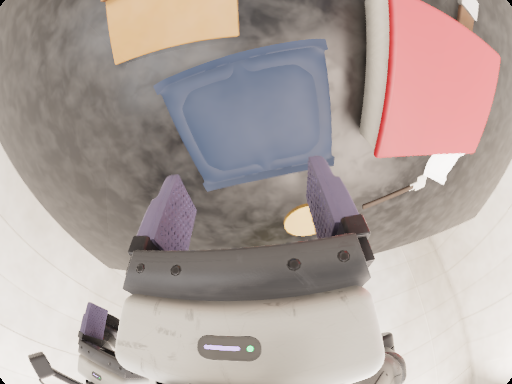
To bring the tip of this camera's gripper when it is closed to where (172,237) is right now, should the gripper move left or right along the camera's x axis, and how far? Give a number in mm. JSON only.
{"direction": "left", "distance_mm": 41}

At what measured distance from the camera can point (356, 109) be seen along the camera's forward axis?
0.234 metres

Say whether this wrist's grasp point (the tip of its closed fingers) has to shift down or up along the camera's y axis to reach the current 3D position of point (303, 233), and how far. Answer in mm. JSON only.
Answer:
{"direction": "down", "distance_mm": 101}

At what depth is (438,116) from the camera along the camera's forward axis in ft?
0.530

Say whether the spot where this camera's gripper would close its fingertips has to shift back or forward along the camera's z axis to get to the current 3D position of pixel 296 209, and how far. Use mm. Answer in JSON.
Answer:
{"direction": "forward", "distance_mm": 241}

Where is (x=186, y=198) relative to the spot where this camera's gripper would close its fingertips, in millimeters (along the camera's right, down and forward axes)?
(-42, 9, -1)

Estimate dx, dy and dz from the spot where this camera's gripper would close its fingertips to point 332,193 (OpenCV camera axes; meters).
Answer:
(0.045, 0.005, -0.043)

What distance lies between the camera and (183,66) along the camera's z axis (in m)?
0.190

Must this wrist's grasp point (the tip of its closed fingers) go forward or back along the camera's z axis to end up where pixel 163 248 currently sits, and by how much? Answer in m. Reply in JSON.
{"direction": "back", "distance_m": 0.040}

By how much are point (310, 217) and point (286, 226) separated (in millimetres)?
56

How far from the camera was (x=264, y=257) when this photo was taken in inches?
2.50

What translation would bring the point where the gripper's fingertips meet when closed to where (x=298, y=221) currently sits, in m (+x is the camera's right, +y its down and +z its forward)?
(0.098, 0.067, 0.266)

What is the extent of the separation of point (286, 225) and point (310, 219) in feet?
0.176

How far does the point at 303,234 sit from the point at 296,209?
3.77 inches

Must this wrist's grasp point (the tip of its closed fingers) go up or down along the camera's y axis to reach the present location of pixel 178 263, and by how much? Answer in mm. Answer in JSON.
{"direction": "down", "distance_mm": 31}

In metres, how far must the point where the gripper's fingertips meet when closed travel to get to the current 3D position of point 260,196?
0.222

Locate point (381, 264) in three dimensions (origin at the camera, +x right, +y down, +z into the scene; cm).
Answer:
(125.3, 72.4, 152.2)

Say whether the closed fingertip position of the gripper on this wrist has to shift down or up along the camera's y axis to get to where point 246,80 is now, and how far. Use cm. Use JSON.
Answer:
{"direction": "up", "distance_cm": 13.1}

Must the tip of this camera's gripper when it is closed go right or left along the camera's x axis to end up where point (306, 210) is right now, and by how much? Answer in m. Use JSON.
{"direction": "right", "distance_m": 0.109}

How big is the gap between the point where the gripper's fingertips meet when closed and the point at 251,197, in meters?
0.223
